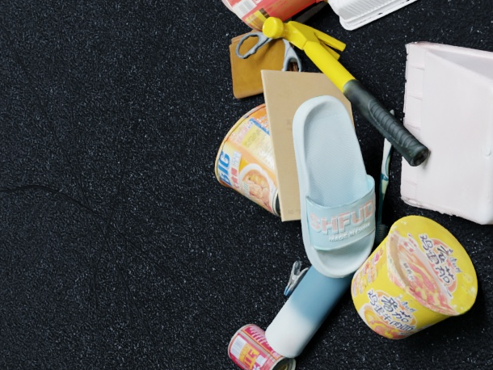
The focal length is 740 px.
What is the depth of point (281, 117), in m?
1.039
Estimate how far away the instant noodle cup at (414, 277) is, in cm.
94.8
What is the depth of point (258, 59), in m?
1.188
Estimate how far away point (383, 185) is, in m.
1.034
